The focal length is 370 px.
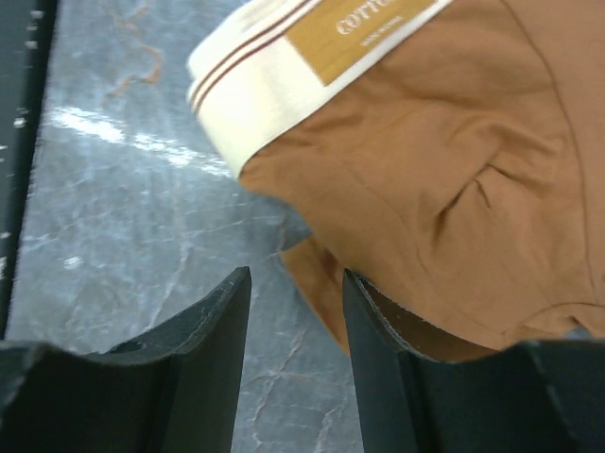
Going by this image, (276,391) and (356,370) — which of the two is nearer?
(356,370)

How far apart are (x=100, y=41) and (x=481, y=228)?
0.176 meters

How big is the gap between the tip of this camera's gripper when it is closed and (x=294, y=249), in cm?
2.7

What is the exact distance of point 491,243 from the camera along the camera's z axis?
0.527 feet

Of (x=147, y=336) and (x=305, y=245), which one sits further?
(x=305, y=245)

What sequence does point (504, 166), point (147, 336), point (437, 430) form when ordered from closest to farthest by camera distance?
1. point (437, 430)
2. point (147, 336)
3. point (504, 166)

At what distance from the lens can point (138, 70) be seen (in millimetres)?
152

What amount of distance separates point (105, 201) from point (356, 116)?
0.118m

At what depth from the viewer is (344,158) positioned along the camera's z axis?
14.0cm

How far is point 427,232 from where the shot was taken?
0.154 metres

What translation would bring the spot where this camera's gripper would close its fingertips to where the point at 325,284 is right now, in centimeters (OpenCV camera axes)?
(1.3, 0.6, 2.3)

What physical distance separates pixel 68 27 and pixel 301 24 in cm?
9.5

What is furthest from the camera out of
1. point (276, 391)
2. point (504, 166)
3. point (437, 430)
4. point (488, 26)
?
point (276, 391)

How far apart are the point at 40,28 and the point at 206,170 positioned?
8.4 centimetres

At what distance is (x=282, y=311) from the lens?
0.188 metres

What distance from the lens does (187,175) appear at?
0.543 feet

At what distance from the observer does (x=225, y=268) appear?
0.180 metres

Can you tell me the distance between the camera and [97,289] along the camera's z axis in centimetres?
18.1

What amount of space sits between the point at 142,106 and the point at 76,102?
0.028 meters

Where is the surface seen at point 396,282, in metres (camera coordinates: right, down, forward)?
(0.039, 0.023, 0.151)

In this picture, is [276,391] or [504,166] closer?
[504,166]

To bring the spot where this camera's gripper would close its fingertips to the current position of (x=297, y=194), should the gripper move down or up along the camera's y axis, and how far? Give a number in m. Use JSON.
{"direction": "up", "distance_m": 0.033}

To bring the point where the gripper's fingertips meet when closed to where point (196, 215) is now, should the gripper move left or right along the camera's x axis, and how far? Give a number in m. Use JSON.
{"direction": "left", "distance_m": 0.047}

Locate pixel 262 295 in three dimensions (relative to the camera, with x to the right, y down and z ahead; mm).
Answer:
(-19, 34, 185)

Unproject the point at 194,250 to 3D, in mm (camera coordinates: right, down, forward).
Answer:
(-51, 11, 176)

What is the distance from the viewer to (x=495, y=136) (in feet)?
0.507

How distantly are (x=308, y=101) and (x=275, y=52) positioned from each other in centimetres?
2.0
